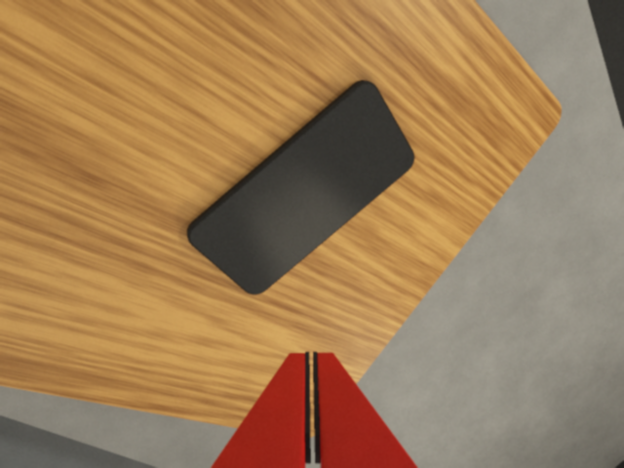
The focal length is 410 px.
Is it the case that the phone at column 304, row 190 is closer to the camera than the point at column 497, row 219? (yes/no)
Yes
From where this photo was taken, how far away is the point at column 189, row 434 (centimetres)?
35.3cm
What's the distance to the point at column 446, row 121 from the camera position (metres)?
0.299m
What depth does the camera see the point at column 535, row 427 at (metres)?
0.564m
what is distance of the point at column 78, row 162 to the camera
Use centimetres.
23.1cm
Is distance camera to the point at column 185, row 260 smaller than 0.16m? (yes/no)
No
